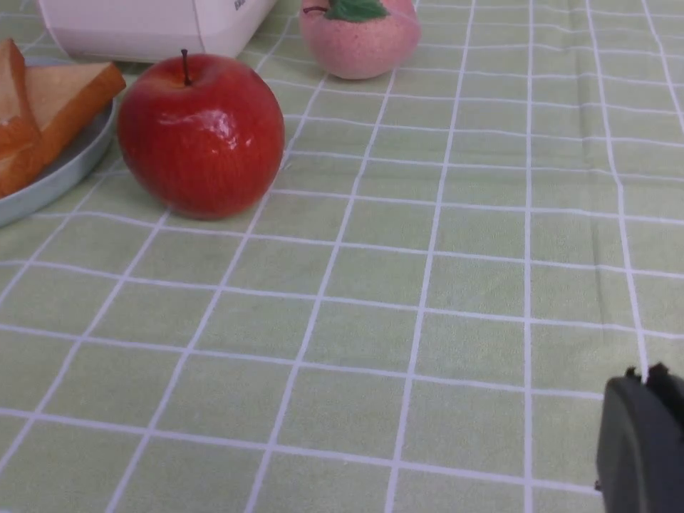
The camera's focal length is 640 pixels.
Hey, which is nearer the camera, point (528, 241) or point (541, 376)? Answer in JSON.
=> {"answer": "point (541, 376)"}
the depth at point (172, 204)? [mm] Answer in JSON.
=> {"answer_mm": 333}
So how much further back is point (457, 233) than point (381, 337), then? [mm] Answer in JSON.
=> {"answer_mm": 47}
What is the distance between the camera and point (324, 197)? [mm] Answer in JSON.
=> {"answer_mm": 358}
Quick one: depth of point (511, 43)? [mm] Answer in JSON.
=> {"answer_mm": 484}
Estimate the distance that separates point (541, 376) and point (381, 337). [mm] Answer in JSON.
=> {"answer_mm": 69}
